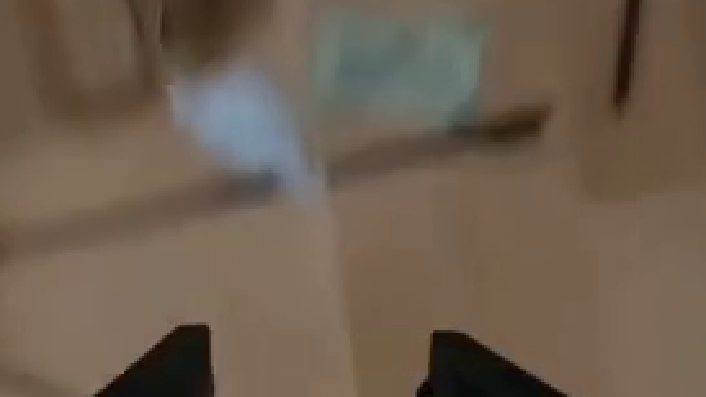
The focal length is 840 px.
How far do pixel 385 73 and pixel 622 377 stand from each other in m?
0.130

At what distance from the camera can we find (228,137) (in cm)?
29.5

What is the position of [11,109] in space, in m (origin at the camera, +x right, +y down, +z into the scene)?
(-0.131, -0.034, 0.305)

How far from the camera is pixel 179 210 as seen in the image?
0.985 ft

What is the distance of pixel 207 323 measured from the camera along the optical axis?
0.296 m

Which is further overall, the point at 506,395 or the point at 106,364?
the point at 106,364

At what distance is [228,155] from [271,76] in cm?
3.3

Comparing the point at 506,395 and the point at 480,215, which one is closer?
the point at 506,395

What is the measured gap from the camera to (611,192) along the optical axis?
29.7cm

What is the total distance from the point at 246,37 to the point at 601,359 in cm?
16.6

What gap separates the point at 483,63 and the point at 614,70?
0.143ft

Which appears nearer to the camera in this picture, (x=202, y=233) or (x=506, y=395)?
(x=506, y=395)

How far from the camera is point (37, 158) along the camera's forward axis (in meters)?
0.303

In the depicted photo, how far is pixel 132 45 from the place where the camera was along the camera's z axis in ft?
1.005

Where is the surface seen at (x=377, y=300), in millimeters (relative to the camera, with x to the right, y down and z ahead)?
(7, 36, 295)

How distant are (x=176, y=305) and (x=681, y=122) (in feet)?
0.603

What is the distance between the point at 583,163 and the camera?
11.73 inches

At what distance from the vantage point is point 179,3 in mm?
308

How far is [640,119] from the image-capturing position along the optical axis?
0.299m

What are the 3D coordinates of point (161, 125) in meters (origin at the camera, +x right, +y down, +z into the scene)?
(-0.072, -0.027, 0.303)

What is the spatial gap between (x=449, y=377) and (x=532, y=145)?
21.3 cm
